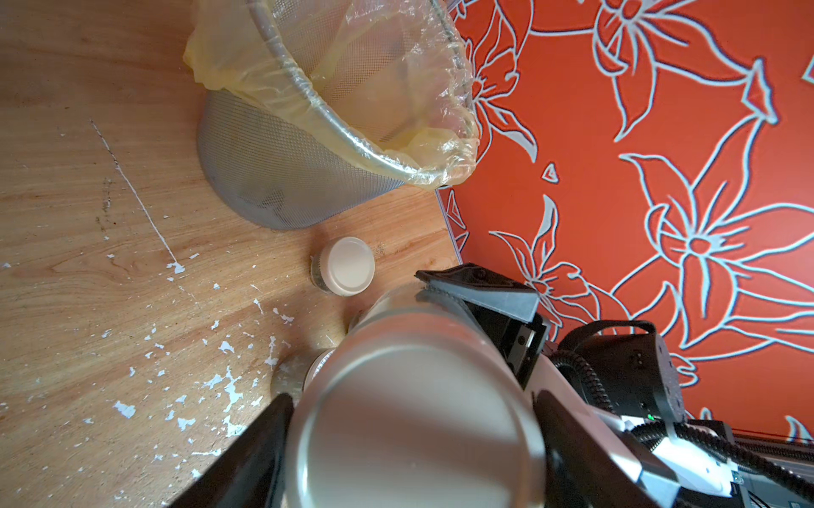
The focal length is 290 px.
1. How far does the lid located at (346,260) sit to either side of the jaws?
left 9.5 centimetres
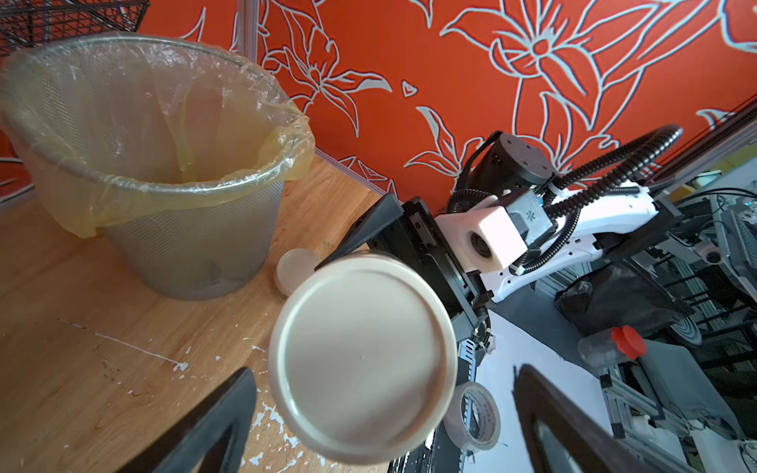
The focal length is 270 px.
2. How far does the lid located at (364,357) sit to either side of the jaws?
left 0.8 centimetres
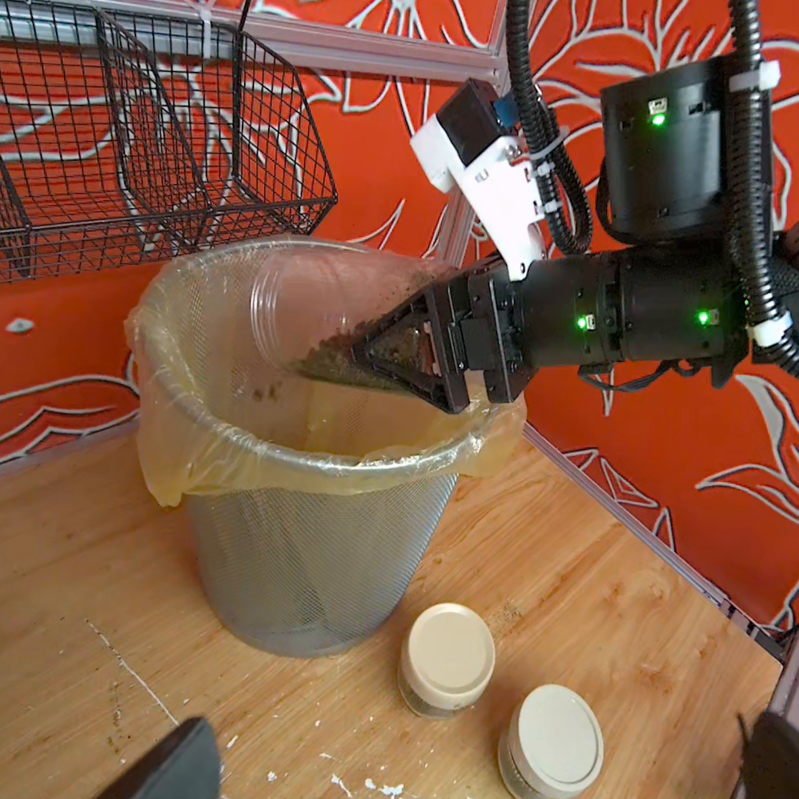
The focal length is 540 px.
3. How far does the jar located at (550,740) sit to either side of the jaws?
right 6.2 centimetres
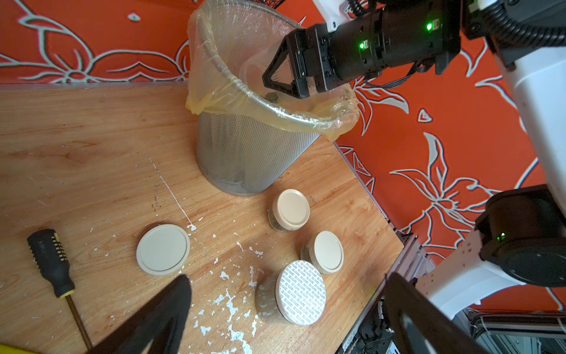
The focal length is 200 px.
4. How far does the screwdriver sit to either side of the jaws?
left 32.3 centimetres
